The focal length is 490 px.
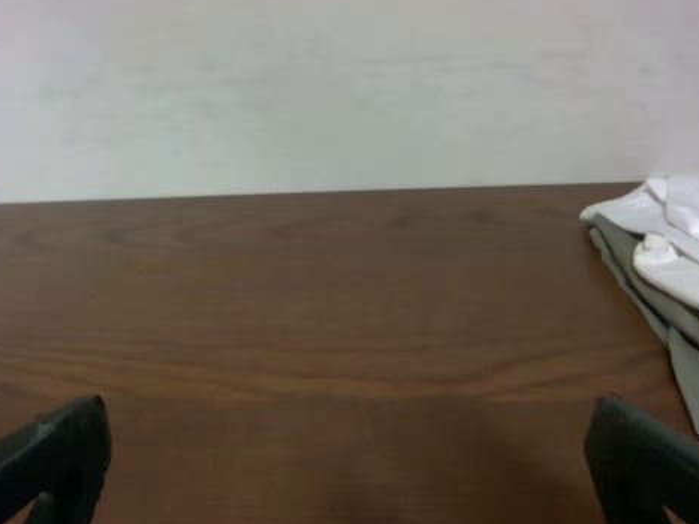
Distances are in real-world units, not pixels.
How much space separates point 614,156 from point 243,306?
46.8 cm

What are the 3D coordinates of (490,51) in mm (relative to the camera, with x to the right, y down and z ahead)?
(152, -228, 523)

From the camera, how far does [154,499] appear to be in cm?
26.9

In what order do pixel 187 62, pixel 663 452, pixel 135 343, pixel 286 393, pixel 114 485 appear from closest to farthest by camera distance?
pixel 663 452 → pixel 114 485 → pixel 286 393 → pixel 135 343 → pixel 187 62

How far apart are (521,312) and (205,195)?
42.3 centimetres

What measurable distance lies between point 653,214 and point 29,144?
71.3 centimetres

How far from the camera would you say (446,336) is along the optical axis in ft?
1.22

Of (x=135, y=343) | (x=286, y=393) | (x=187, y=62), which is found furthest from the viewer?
(x=187, y=62)

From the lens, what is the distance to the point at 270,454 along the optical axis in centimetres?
28.9

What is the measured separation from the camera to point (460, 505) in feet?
0.84

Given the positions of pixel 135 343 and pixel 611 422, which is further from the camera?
pixel 135 343

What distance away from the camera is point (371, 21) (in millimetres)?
513

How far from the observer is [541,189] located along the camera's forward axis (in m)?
0.59

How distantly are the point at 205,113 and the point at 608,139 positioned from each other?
1.562 ft

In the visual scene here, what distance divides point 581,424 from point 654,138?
0.42 meters

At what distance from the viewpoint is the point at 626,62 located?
0.53 meters

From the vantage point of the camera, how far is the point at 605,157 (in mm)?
579

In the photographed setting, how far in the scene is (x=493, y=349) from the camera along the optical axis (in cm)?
35.5

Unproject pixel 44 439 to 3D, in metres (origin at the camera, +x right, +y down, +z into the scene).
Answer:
(-0.048, 0.028, 0.076)

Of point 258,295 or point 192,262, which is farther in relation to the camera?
point 192,262

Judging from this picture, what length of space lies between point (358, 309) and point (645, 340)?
0.22 metres

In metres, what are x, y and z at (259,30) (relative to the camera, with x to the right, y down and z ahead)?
(-0.098, -0.251, 0.523)

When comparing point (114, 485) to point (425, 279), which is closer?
point (114, 485)
